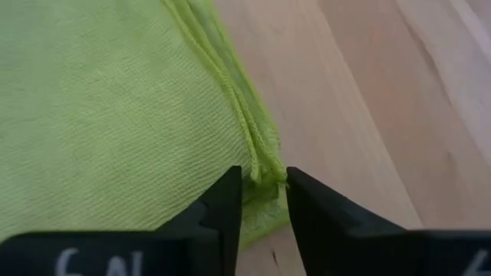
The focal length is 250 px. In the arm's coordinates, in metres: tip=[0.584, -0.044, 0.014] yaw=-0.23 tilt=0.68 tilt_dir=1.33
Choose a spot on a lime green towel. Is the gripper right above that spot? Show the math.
Lime green towel: at (133, 114)
Where the gripper would land: (269, 179)
Error right in the picture: about -0.064 m
Error up in the picture: about 0.030 m
Picture right, in the arm's axes = (cos(yaw), sin(yaw)) = (cos(-0.23), sin(-0.23)) = (0.974, -0.228)
Picture up, in the arm's axes = (-sin(yaw), cos(yaw)) = (0.228, 0.974)
Move = error right * picture right + error up * picture up = -0.064 * (0.974, -0.228) + 0.030 * (0.228, 0.974) = (-0.055, 0.044) m
Target = tip + move = (0.584, -0.044) + (-0.055, 0.044) = (0.529, 0.000) m
Distance to move = sqrt((-0.055)^2 + 0.044^2) = 0.070 m
Lined up (within 0.02 m)? 0.070 >= 0.02, so no
